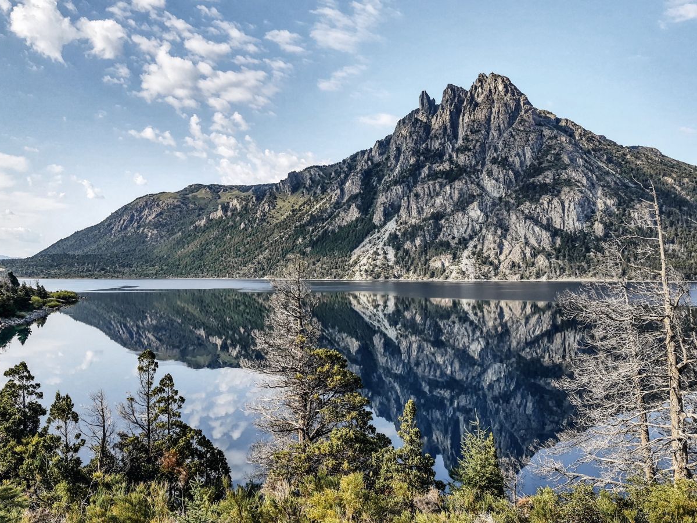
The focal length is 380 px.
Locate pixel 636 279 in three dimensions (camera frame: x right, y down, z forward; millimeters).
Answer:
(11059, 712, 14835)

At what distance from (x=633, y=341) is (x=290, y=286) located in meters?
16.8

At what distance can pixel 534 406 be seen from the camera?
39.3m

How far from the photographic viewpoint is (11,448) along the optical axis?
21098 mm

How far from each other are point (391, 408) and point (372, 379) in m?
8.25

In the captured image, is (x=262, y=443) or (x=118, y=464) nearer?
(x=118, y=464)

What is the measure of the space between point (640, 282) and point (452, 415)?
29.4 metres

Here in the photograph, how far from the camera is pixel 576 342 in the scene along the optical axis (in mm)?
59821

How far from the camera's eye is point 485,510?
12.0 m

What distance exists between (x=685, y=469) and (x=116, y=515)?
53.4 feet

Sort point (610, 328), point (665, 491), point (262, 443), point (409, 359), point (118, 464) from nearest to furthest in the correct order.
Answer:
point (665, 491)
point (610, 328)
point (118, 464)
point (262, 443)
point (409, 359)

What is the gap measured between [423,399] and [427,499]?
2773 centimetres

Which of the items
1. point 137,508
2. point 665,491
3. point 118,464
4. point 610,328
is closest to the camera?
point 665,491

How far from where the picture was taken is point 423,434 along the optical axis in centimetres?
3427

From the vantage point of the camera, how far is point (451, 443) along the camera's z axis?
109ft

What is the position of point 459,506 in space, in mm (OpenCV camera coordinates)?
(3593, 8007, 12451)

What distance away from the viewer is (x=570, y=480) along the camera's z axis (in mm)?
15341

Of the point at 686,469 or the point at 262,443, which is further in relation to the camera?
the point at 262,443

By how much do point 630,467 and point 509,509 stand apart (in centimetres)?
550

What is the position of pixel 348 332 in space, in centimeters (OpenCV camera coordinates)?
(-2, 1406, 7486)

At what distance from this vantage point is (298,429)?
20.6 meters

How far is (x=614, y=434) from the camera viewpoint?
12.9 m
